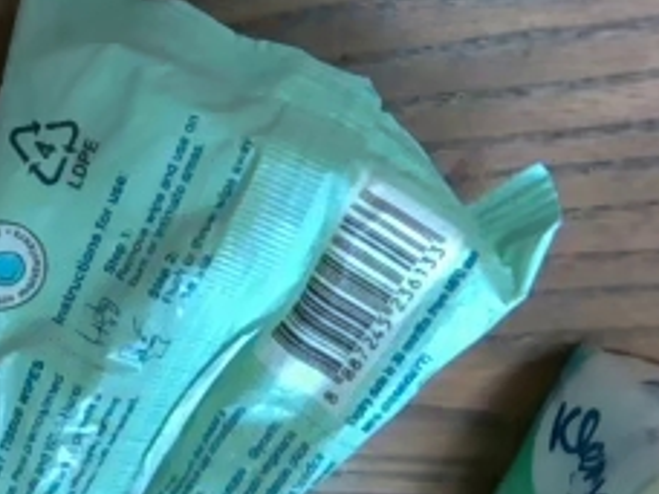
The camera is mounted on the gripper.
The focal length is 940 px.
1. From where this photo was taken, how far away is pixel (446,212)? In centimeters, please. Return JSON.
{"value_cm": 13.0}
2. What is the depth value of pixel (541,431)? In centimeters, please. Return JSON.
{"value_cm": 16.3}
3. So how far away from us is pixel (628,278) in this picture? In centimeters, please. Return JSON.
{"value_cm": 16.5}
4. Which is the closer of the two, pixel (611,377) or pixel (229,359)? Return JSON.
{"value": "pixel (229,359)"}
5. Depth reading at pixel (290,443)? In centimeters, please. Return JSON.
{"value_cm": 13.4}
